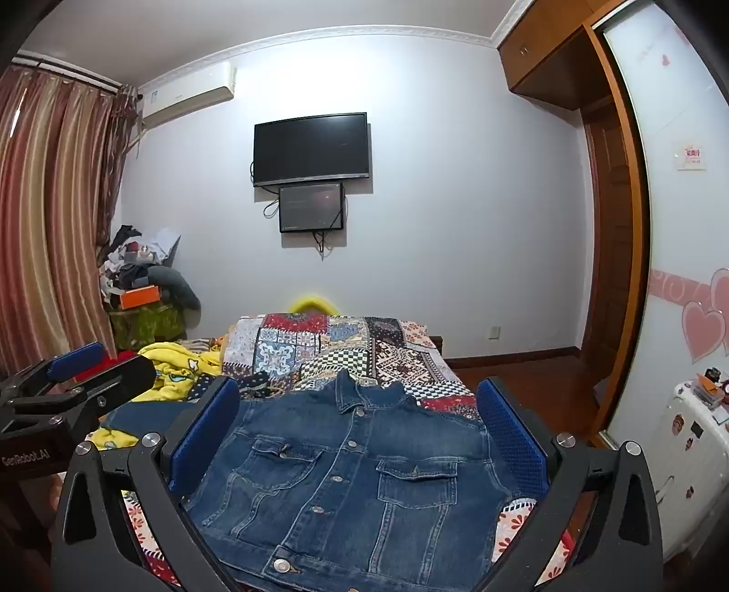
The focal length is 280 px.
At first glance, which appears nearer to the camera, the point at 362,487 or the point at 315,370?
the point at 362,487

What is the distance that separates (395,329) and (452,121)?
1377 mm

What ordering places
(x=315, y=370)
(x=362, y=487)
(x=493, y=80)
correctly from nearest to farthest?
(x=362, y=487), (x=315, y=370), (x=493, y=80)

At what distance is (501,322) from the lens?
1.76 m

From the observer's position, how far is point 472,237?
1.61 m

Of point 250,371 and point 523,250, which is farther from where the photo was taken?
point 523,250

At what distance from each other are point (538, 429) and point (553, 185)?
211.6cm

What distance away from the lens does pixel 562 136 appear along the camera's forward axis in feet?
4.50

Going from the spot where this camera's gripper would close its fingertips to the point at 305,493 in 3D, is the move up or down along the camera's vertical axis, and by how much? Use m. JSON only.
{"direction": "down", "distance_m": 0.223}

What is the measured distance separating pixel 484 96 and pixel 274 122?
138.3 cm

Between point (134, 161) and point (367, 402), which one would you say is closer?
point (367, 402)

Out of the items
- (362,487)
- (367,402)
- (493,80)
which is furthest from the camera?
(493,80)

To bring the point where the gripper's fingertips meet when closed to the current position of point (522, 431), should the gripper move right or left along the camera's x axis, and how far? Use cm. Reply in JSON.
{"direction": "right", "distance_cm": 5.6}

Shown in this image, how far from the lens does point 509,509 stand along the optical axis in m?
0.26

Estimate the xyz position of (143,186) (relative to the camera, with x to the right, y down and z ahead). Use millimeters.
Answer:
(-1600, -874, 1533)

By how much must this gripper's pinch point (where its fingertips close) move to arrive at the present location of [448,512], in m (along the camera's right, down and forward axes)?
(0.113, 0.221, 0.132)

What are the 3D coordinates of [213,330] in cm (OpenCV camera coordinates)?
(-99.6, 19.6, 178.7)

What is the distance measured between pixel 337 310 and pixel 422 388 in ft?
3.59

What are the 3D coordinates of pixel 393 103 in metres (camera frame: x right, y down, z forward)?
(0.236, -1.227, 1.407)

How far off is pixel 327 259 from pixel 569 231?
1.74 m

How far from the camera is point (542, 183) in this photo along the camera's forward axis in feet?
4.87

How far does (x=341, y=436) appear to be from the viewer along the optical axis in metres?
0.48

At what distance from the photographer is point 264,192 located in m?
1.57

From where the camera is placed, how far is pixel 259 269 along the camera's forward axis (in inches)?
66.46

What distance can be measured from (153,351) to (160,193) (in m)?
1.51

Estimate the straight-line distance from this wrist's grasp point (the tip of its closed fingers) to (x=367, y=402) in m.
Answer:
0.48

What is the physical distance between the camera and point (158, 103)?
4.118 feet
